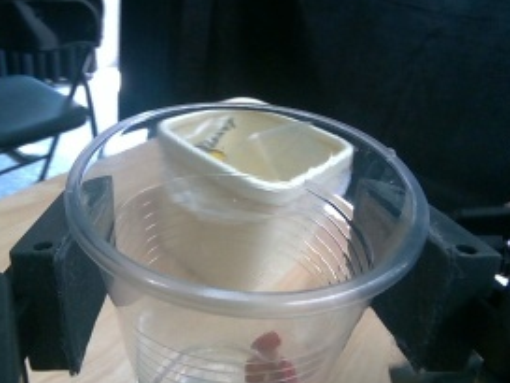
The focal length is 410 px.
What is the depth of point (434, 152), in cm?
120.3
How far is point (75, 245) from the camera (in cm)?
7.8
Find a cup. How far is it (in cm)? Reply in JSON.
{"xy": [249, 260], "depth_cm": 13.8}
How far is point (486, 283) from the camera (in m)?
0.07
